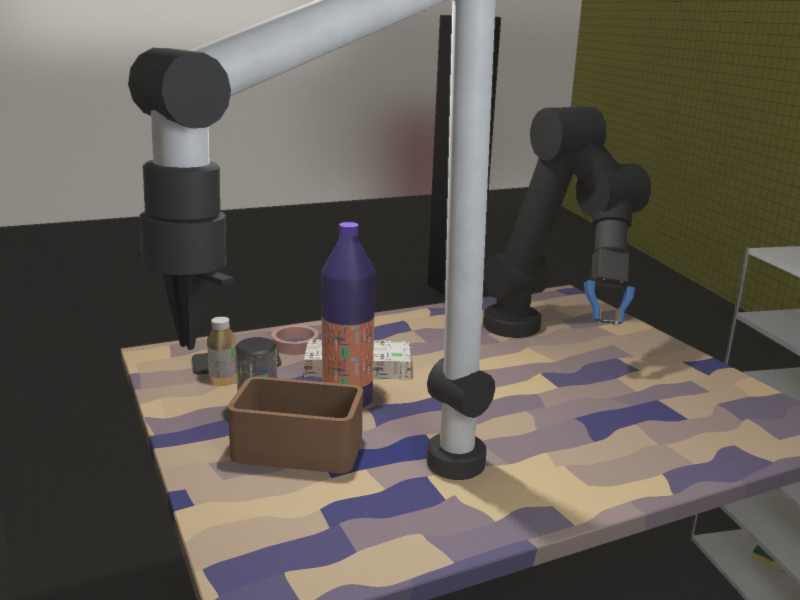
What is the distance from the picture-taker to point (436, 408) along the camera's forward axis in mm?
1318

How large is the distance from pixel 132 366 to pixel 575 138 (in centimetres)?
91.1

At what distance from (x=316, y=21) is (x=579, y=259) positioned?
4.284 meters

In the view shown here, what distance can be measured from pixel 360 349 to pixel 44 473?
1692 millimetres

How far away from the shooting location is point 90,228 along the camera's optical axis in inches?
204.02

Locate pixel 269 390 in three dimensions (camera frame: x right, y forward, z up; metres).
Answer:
(-0.206, 1.215, -0.143)

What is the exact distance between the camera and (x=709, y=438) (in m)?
1.252

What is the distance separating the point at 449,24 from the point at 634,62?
1852 millimetres

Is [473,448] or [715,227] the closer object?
[473,448]

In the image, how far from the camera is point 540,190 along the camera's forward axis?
4.815 feet

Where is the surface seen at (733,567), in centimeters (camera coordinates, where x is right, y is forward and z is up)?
(92.5, 214.0, -74.2)

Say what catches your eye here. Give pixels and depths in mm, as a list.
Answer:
- bin [296,431]: 1109 mm

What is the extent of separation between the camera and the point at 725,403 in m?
1.369

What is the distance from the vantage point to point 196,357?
1459 millimetres

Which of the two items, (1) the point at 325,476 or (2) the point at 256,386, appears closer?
(1) the point at 325,476

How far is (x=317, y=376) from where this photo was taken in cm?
141.3

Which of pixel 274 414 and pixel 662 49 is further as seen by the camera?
pixel 662 49

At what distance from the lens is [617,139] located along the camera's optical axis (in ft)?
17.453
